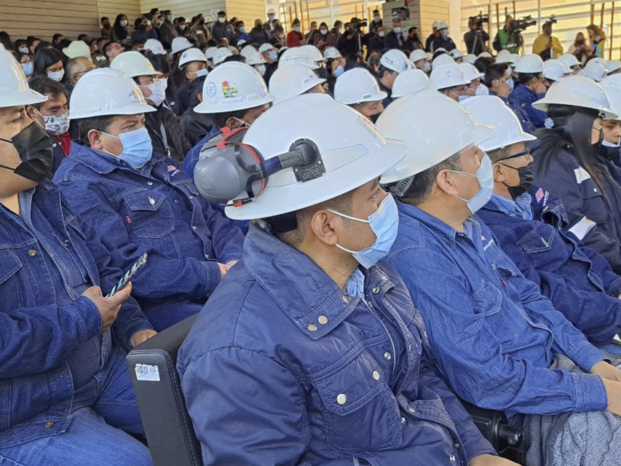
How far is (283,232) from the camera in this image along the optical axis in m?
1.67

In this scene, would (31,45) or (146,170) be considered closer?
(146,170)

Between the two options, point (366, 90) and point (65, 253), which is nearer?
point (65, 253)

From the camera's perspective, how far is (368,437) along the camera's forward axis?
60.7 inches

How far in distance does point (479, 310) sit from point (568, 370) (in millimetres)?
406

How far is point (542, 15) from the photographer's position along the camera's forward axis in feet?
72.2

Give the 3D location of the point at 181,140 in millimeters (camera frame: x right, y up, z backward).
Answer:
(-1036, 746, -5617)

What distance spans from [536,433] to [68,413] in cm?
135

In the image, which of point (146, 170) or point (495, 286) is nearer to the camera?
point (495, 286)

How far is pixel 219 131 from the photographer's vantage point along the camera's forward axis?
3.91m

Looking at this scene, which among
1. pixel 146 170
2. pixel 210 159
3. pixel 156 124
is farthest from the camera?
pixel 156 124

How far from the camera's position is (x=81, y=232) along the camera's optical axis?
2326 mm

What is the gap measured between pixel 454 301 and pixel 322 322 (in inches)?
23.3

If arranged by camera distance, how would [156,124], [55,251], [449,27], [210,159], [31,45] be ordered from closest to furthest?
[210,159], [55,251], [156,124], [31,45], [449,27]

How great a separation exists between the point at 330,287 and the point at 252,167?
327mm

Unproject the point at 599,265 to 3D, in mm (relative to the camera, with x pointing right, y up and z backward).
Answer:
(1284, -144, -3091)

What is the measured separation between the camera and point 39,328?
1.80 meters

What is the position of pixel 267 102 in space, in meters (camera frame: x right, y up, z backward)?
(-0.26, 0.80, -4.28)

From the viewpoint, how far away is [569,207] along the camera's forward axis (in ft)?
11.2

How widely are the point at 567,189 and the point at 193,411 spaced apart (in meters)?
2.54

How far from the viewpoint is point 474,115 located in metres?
2.91

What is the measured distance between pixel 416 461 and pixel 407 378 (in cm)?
22

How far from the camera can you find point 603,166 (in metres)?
3.69
